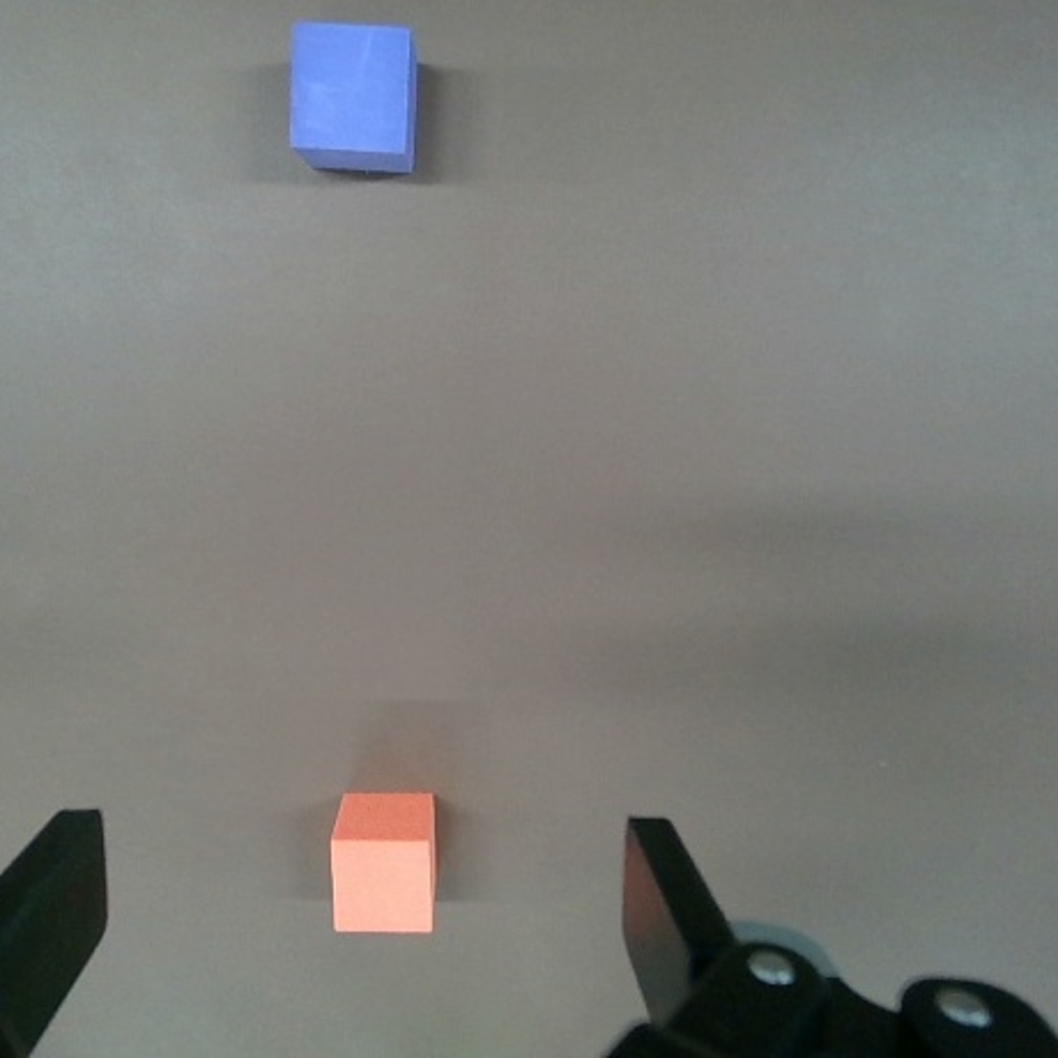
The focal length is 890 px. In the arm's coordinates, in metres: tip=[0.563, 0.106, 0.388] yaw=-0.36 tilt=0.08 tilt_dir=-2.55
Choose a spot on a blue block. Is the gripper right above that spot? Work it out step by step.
Blue block: pixel (350, 70)
Going straight down, the gripper lands at: (436, 493)
Offset right in the image ≈ -0.038 m
Offset up in the image ≈ 0.226 m
Image right, in the arm's axes = (cos(yaw), sin(yaw)) = (cos(-0.36), sin(-0.36)) = (0.936, -0.352)
Image up, in the arm's axes = (-sin(yaw), cos(yaw)) = (0.352, 0.936)
Move = offset right · image right + offset up · image up = -0.038 · (0.936, -0.352) + 0.226 · (0.352, 0.936) = (0.044, 0.225) m
Target = tip + move = (0.563, 0.106) + (0.044, 0.225) = (0.607, 0.331) m
Distance to move = √(0.044² + 0.225²) = 0.229 m
Lined up (within 0.02 m)? 0.229 ≥ 0.02, so no
